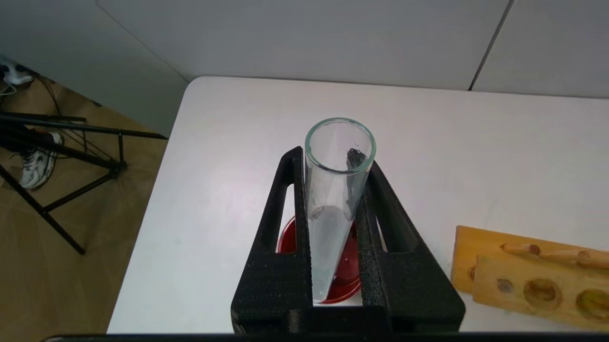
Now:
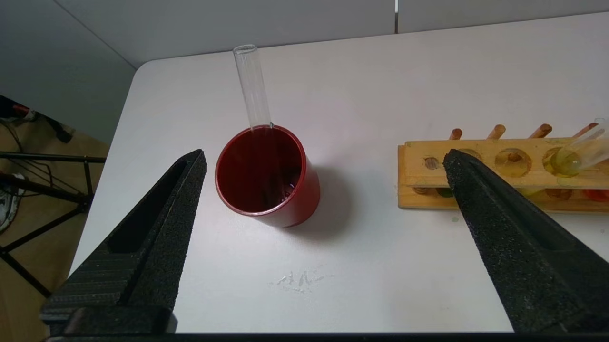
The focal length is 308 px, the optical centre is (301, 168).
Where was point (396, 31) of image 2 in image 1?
[470, 88]
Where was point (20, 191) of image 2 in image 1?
[55, 153]
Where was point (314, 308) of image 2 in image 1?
out of view
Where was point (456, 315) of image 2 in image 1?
out of view
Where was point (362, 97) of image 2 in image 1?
[426, 159]
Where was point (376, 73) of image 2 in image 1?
[443, 134]
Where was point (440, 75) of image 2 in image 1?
[514, 148]
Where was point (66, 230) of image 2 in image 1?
[98, 193]
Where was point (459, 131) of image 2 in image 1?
[539, 248]
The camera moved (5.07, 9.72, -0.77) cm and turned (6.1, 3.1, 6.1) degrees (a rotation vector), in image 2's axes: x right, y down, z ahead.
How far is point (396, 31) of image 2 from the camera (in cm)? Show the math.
In image 1: (470, 88)
Lens distortion: small
Without the rotation = (470, 88) rotated by (-6.1, -3.1, -6.1) degrees = (438, 108)
Shift in y = 108 - 31 = 77 px
Pixels from centre = 108 - 168 = -60 px
Depth = (focal length · move down - pixels from centre · move ahead) / shift = (308 · 9.72 - (-60) · (-0.77)) / 77 = (2993.76 - 46.2) / 77 = 2947.56 / 77 = 38.3 cm
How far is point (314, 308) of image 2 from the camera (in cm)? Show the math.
In image 1: out of view, so can't triangulate
Estimated depth ≈ 29.6 cm
